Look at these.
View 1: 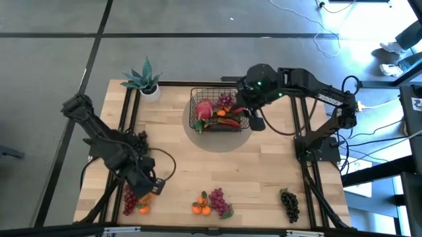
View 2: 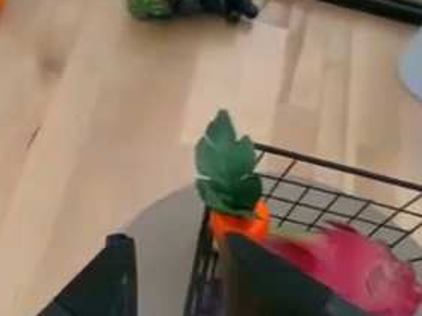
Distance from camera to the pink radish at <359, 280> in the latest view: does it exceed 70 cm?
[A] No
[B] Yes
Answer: A
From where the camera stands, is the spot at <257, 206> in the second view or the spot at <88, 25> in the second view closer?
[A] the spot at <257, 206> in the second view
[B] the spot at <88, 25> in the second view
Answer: A
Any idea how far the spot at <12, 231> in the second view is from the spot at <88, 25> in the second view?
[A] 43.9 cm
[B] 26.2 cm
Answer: B
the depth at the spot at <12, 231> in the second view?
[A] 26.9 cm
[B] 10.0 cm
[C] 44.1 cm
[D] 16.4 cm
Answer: C
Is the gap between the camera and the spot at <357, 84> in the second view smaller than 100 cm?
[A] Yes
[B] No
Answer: A
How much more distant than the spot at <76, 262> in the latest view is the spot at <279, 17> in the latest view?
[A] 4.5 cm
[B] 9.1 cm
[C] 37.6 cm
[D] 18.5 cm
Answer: D
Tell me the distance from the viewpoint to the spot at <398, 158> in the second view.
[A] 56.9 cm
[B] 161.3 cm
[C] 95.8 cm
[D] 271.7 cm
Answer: A
